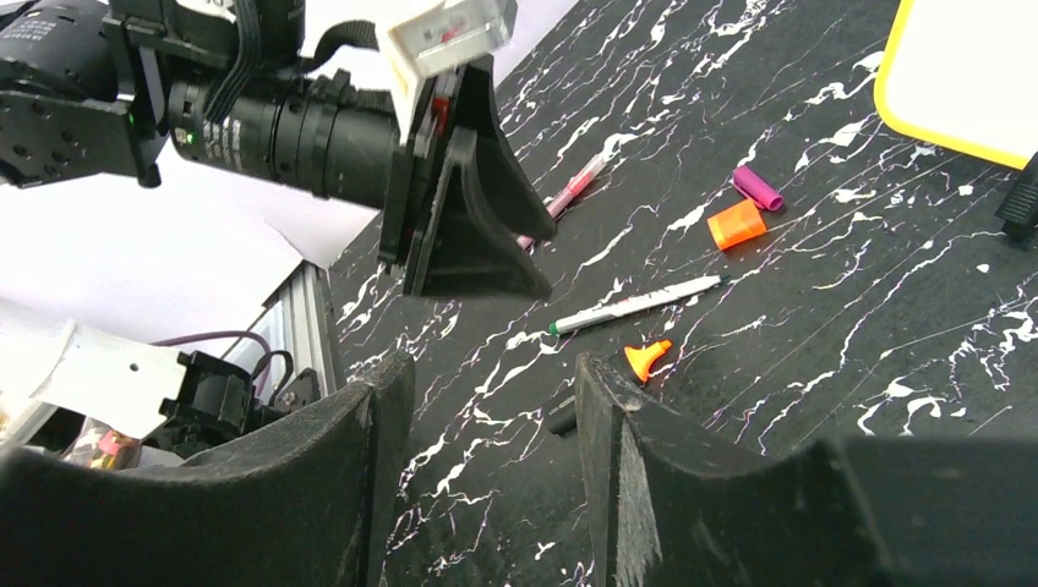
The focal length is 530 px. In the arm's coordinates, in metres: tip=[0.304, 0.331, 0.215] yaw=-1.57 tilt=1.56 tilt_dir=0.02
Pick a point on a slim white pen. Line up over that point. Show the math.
Slim white pen: at (600, 314)
Spot straight below the gripper: (728, 522)
Gap right in the image ≈ -0.050 m
Gap up in the image ≈ 0.149 m
Image right, in the arm's axes = (cos(yaw), sin(yaw)) = (cos(-1.57), sin(-1.57)) = (0.001, -1.000)
Image up, in the arm's axes = (-sin(yaw), cos(yaw)) = (1.000, 0.001)
Move = gap right · image right + gap up · image up = -0.050 · (0.001, -1.000) + 0.149 · (1.000, 0.001) = (0.149, 0.050) m
Target = tip + move = (0.304, 0.331) + (0.149, 0.050) = (0.453, 0.381) m
Distance to move = √(0.149² + 0.050²) = 0.157 m
Lined up already (within 0.02 m)? 0.157 ≥ 0.02, so no
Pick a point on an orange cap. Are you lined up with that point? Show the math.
Orange cap: at (737, 225)
Spot straight below the gripper: (728, 522)
Gap right in the image ≈ 0.057 m
Gap up in the image ≈ 0.168 m
Image right, in the arm's axes = (cos(yaw), sin(yaw)) = (cos(-1.57), sin(-1.57)) = (0.001, -1.000)
Image up, in the arm's axes = (-sin(yaw), cos(yaw)) = (1.000, 0.001)
Move = gap right · image right + gap up · image up = 0.057 · (0.001, -1.000) + 0.168 · (1.000, 0.001) = (0.168, -0.057) m
Target = tip + move = (0.304, 0.331) + (0.168, -0.057) = (0.472, 0.274) m
Distance to move = √(0.168² + (-0.057)²) = 0.177 m
Lined up (within 0.02 m)? 0.177 ≥ 0.02, so no
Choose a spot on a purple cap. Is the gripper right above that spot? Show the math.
Purple cap: at (750, 186)
Spot straight below the gripper: (728, 522)
Gap right in the image ≈ 0.073 m
Gap up in the image ≈ 0.197 m
Image right, in the arm's axes = (cos(yaw), sin(yaw)) = (cos(-1.57), sin(-1.57)) = (0.001, -1.000)
Image up, in the arm's axes = (-sin(yaw), cos(yaw)) = (1.000, 0.001)
Move = gap right · image right + gap up · image up = 0.073 · (0.001, -1.000) + 0.197 · (1.000, 0.001) = (0.197, -0.073) m
Target = tip + move = (0.304, 0.331) + (0.197, -0.073) = (0.501, 0.258) m
Distance to move = √(0.197² + (-0.073)²) = 0.210 m
Lined up (within 0.02 m)? 0.210 ≥ 0.02, so no
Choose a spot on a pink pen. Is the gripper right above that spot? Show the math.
Pink pen: at (582, 180)
Spot straight below the gripper: (728, 522)
Gap right in the image ≈ -0.048 m
Gap up in the image ≈ 0.291 m
Image right, in the arm's axes = (cos(yaw), sin(yaw)) = (cos(-1.57), sin(-1.57)) = (0.001, -1.000)
Image up, in the arm's axes = (-sin(yaw), cos(yaw)) = (1.000, 0.001)
Move = gap right · image right + gap up · image up = -0.048 · (0.001, -1.000) + 0.291 · (1.000, 0.001) = (0.291, 0.048) m
Target = tip + move = (0.304, 0.331) + (0.291, 0.048) = (0.595, 0.379) m
Distance to move = √(0.291² + 0.048²) = 0.295 m
Lined up (within 0.02 m)? 0.295 ≥ 0.02, so no
